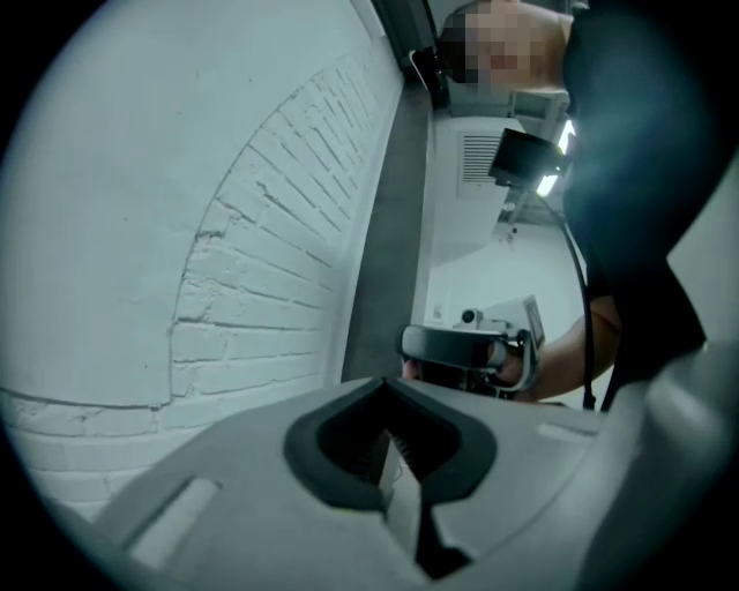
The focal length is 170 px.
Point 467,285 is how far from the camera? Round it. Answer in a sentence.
The depth is 2.72 meters.
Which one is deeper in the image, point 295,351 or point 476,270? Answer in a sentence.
It's point 476,270.
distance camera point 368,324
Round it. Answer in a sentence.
Point 368,324 sits about 0.55 meters away.
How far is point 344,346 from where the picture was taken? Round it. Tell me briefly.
Roughly 0.56 meters.
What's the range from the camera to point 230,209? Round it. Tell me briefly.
0.23 meters, roughly.
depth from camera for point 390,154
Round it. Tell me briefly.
Around 0.70 meters.
